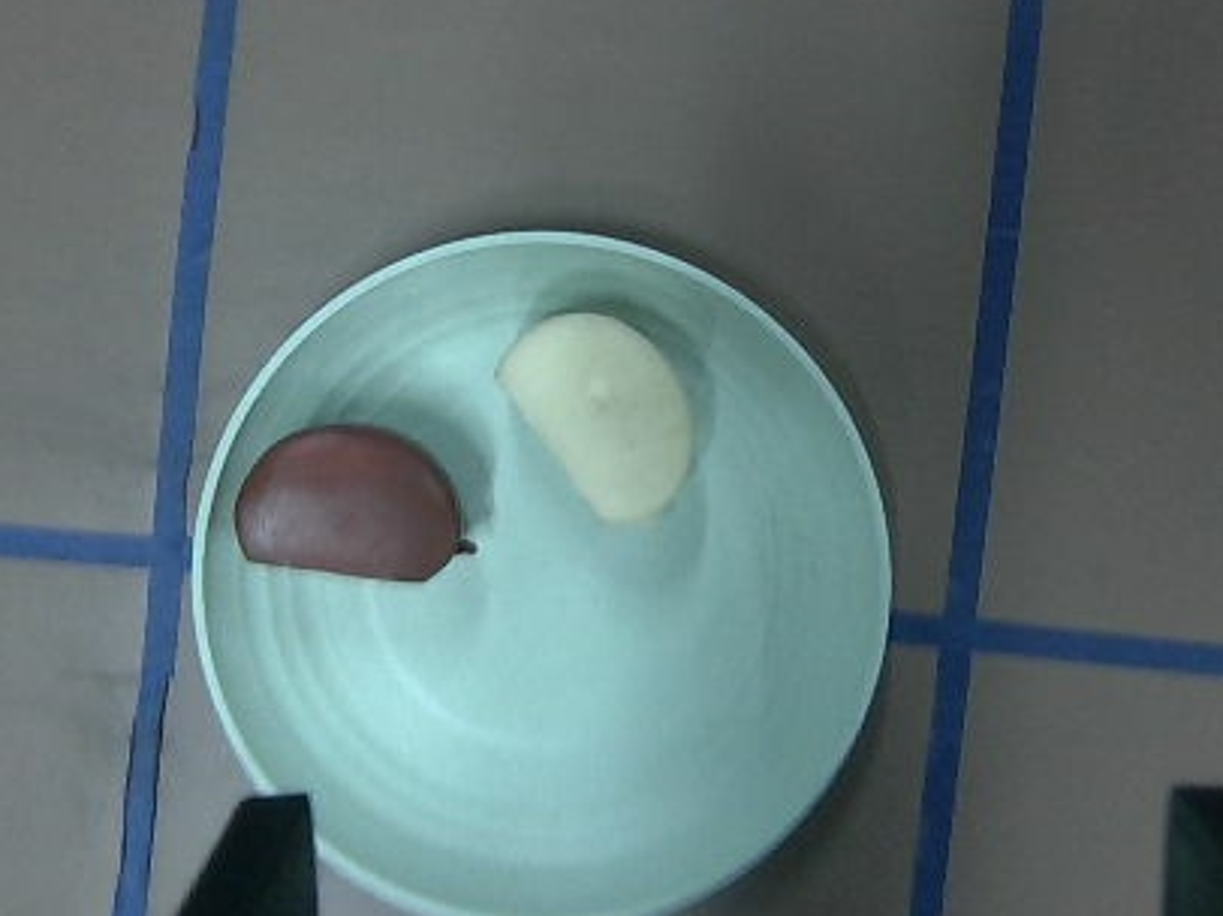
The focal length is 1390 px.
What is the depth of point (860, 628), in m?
0.41
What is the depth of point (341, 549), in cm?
38.9
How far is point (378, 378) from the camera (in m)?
0.42
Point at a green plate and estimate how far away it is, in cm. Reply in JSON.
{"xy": [558, 739], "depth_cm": 42.4}
